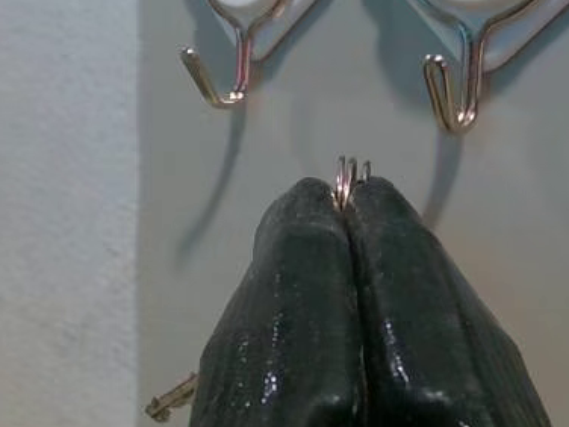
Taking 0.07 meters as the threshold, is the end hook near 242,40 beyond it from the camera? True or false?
true
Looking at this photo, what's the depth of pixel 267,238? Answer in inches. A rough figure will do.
3 inches.
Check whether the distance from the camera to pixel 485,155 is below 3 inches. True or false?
false
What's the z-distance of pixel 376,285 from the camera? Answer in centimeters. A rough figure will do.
Roughly 7 centimeters.
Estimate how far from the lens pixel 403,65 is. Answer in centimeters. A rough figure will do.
Somewhere near 13 centimeters.
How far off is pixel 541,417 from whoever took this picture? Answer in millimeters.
Estimated at 62 millimeters.
